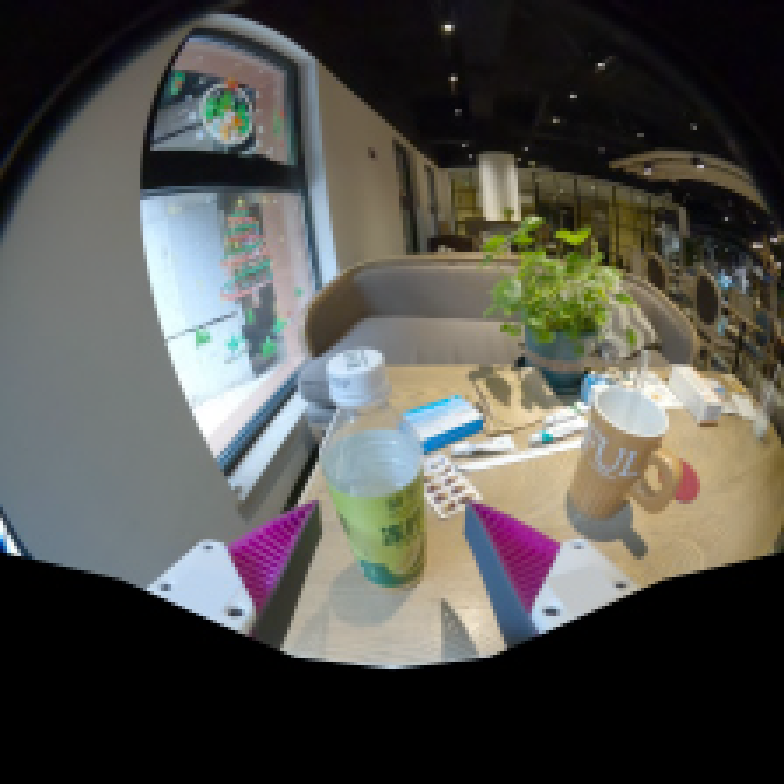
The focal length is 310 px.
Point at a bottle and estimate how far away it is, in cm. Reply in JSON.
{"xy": [372, 460], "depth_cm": 15.7}
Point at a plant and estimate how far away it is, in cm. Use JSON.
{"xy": [572, 295], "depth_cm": 39.7}
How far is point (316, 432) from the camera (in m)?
1.300
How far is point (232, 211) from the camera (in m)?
0.927
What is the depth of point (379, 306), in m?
1.493
